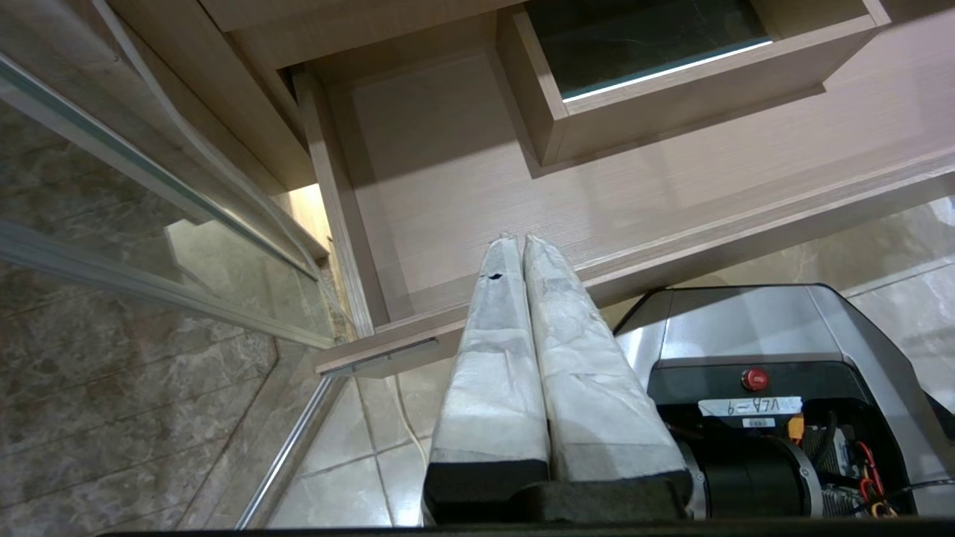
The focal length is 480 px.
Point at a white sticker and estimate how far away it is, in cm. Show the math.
Location: (761, 405)
Edge pixels: (699, 408), (801, 405)
Size in the image = sqrt((801 - 699)**2 + (408 - 405)**2) = 102 px
Actual size ~ 12.1 cm
Distance from the camera = focal length * actual size / size in the image = 480 * 12.1 / 102 = 56.9 cm
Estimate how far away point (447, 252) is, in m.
0.592
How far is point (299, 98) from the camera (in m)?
0.511
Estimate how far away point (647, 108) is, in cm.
54.1
